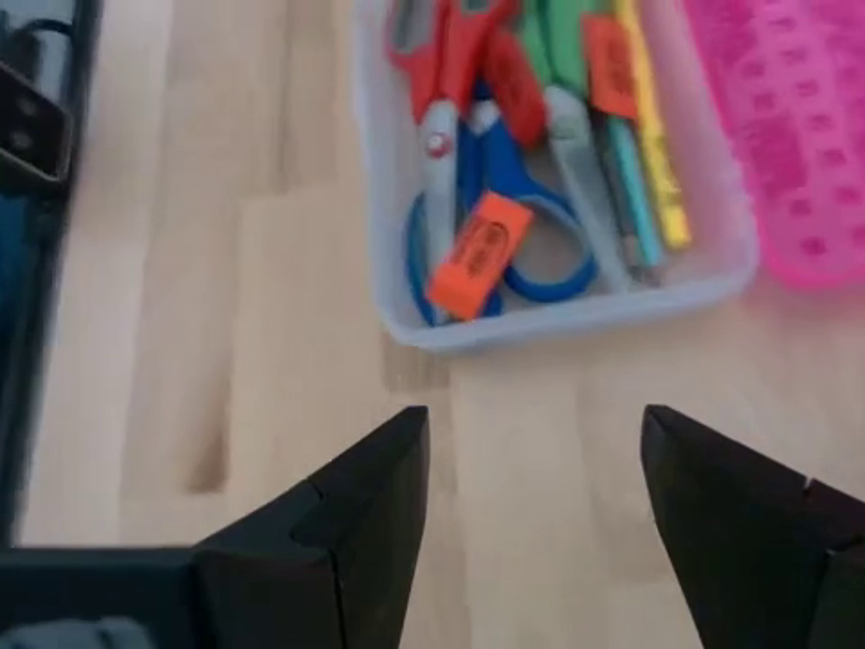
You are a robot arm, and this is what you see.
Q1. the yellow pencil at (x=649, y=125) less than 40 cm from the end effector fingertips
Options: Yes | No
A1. Yes

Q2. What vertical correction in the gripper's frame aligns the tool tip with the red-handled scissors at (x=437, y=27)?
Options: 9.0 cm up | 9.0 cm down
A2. 9.0 cm up

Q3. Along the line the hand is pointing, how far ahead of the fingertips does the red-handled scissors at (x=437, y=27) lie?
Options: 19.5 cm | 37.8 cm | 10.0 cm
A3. 19.5 cm

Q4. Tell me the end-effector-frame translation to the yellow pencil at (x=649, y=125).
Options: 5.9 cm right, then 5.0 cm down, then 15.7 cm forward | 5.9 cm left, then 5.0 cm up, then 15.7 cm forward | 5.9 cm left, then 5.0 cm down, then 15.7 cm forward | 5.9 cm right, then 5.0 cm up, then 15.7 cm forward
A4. 5.9 cm right, then 5.0 cm up, then 15.7 cm forward

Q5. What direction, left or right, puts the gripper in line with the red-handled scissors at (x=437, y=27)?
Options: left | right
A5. left

